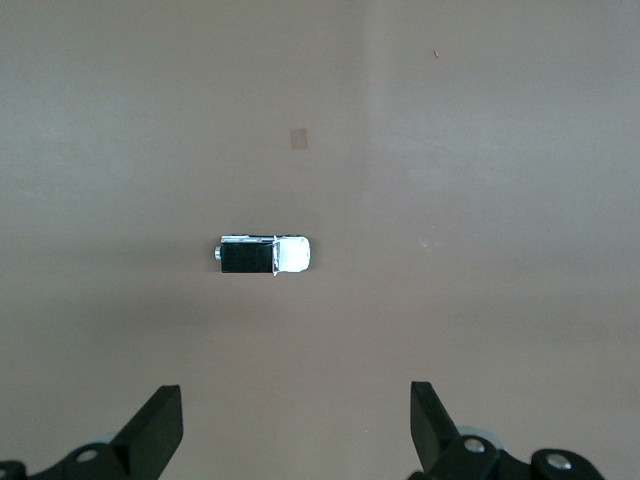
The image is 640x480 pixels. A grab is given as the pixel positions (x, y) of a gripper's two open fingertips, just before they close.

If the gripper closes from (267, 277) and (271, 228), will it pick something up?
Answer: Yes

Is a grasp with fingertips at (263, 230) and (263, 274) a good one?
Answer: Yes

